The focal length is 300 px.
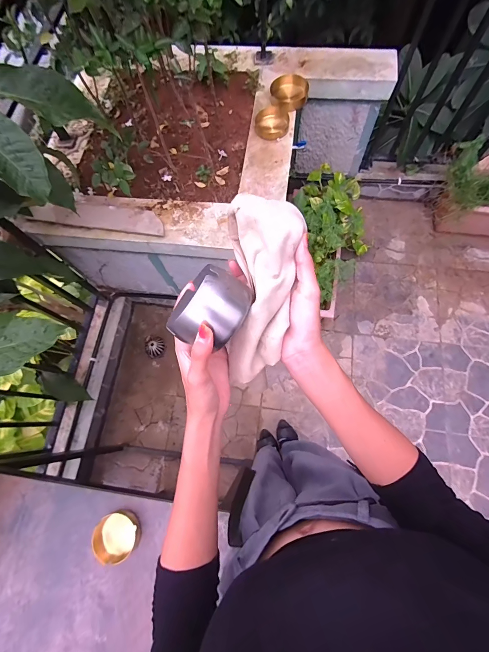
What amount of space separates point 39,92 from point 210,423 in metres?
0.787

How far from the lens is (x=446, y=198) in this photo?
135.1cm

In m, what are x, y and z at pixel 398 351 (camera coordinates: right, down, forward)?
(0.719, 0.118, 1.386)

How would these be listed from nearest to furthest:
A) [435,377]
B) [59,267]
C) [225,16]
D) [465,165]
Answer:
[59,267], [465,165], [435,377], [225,16]

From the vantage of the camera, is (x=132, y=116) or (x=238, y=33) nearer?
(x=132, y=116)

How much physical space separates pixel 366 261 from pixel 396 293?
22.7cm

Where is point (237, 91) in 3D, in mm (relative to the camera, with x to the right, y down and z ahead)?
(-27, -905, 1145)

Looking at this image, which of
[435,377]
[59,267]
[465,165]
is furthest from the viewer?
[435,377]

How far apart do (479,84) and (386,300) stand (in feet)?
2.937

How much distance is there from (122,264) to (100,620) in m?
1.034

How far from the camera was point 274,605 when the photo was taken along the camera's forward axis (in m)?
0.192

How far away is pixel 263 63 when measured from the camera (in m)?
1.134

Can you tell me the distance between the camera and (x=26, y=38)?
0.763 meters

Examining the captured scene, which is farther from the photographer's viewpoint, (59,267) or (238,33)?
(238,33)

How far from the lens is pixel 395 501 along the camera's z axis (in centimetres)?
33.0

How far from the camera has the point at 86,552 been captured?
1.846 feet

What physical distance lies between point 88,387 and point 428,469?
1.366m

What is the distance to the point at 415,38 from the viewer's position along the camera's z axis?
3.430 feet

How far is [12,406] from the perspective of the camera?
6.692ft

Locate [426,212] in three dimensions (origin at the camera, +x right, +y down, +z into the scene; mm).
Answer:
(970, -601, 1574)

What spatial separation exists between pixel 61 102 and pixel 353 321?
1.305 m

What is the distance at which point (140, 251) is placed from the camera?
1.029m

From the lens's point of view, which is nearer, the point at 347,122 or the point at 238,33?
the point at 347,122
